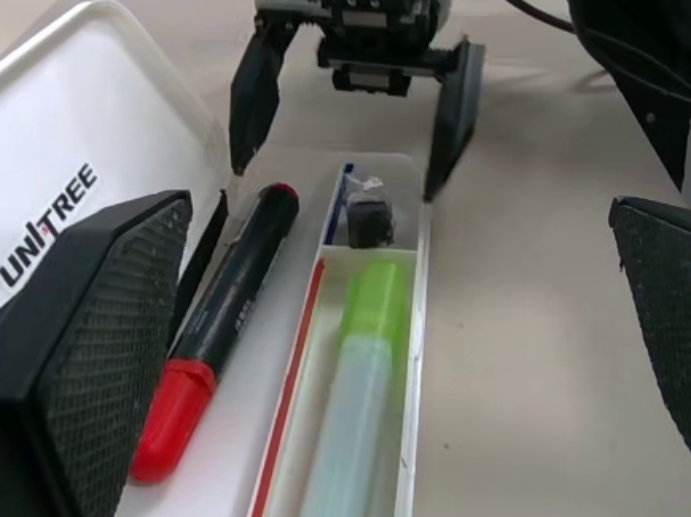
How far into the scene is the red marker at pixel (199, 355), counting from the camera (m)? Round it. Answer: It's 0.20 m away.
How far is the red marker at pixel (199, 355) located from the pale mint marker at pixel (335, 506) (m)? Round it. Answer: The distance is about 0.06 m.
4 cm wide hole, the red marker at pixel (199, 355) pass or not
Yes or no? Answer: Yes.
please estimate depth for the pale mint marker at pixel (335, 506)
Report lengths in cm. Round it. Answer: Estimated at 17 cm.
